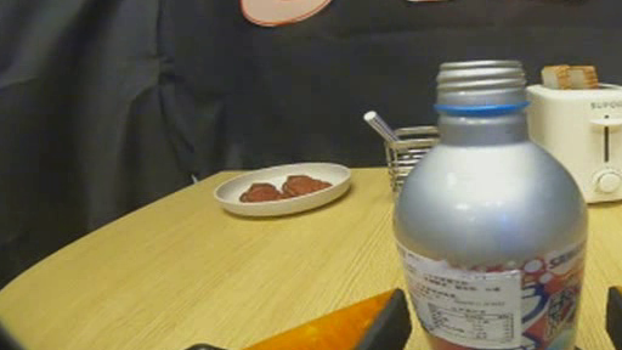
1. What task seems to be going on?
Reaching for or grasping a bottle.
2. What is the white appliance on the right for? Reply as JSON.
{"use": "toasting bread"}
3. What's the depth to the silver bottle located at (492, 241)? I need it in inches. No need to be exact.
4
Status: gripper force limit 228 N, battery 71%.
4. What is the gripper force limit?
The gripper force limit is 228 N.
5. If I'm looking through this camera, how far away is the spot at (314, 79)? I need it in inches. No need to be exact.
34
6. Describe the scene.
A silver bottle with a printed label stands close to the camera on a light wooden table. Behind it are a white plate with reddish-brown food, a wire basket and a white toaster with bread in it. Dark fabric hangs in the background.
